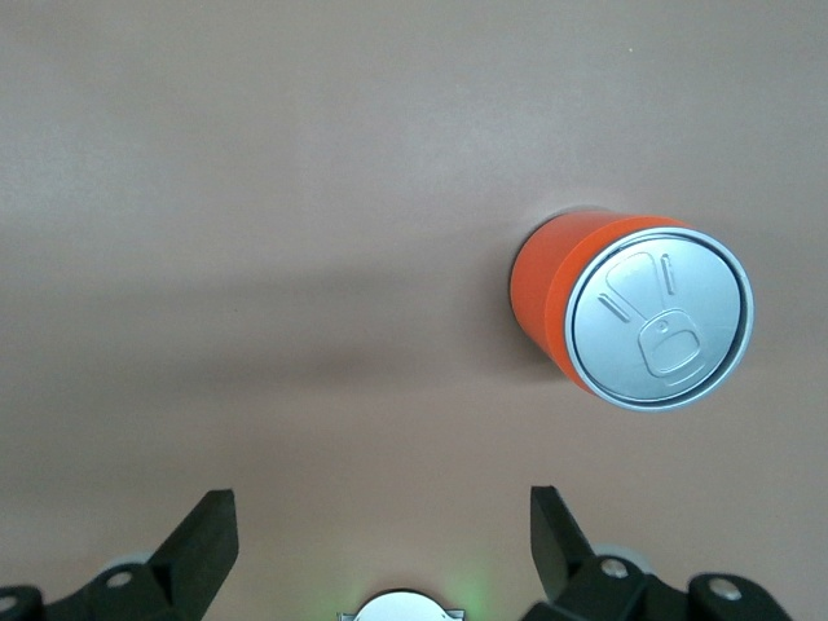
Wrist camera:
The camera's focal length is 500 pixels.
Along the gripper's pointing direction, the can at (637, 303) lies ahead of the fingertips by 26.5 centimeters.
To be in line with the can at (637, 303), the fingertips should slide 20.0 centimeters right.
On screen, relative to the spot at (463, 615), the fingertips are higher.
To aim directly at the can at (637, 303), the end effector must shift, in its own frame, up.
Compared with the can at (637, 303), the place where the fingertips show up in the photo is lower.
